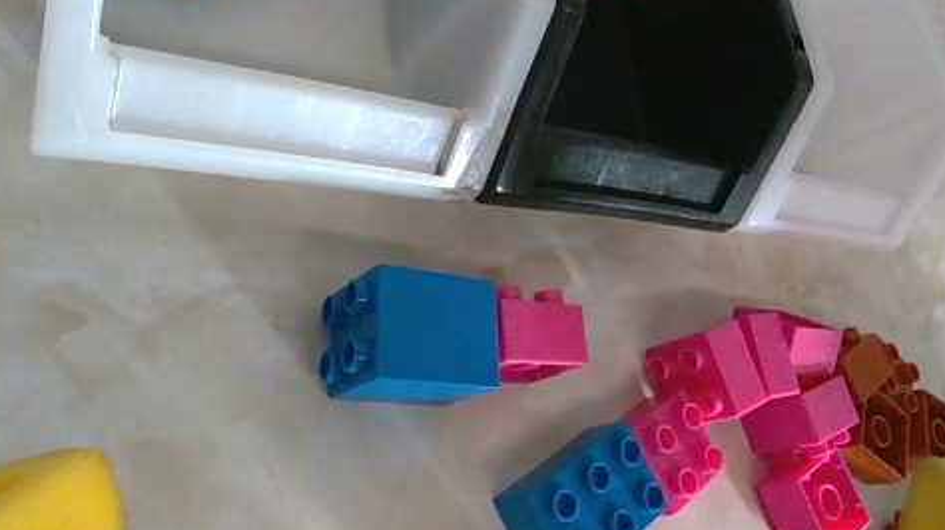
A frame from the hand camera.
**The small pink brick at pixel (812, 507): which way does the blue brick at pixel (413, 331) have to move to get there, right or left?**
Right.

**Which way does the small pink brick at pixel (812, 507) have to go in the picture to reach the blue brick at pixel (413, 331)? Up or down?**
Up.

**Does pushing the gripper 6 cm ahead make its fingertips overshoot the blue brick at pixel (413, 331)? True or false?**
False.

